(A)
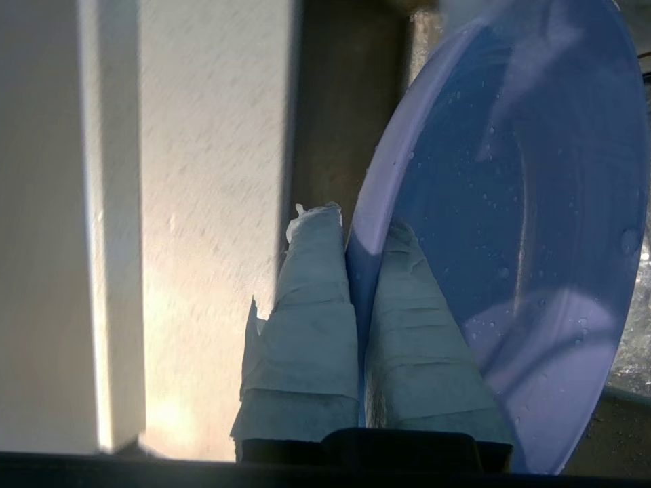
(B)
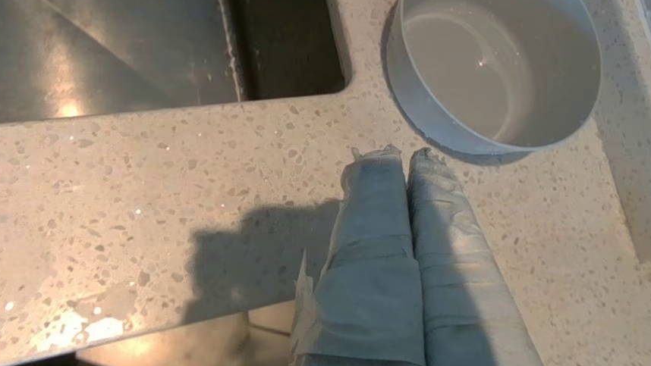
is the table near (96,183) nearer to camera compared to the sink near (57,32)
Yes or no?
yes
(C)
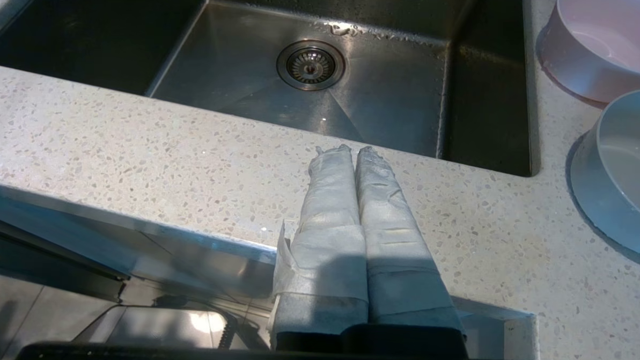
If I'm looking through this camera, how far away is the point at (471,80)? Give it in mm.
478 millimetres
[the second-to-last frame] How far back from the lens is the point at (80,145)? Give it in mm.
215 millimetres
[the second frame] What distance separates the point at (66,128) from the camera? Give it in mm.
215 millimetres
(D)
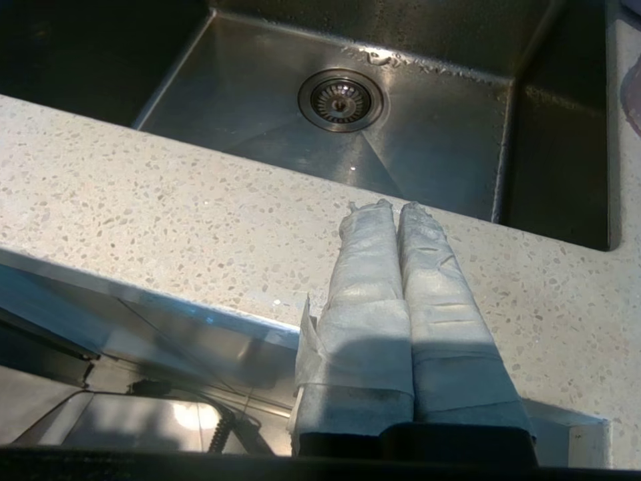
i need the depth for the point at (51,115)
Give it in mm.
297 millimetres
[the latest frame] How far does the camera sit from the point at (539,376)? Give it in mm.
214 millimetres
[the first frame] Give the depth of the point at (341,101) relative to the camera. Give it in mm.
412 millimetres
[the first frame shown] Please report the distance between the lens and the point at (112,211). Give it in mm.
403 millimetres
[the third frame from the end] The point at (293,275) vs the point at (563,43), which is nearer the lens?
the point at (293,275)
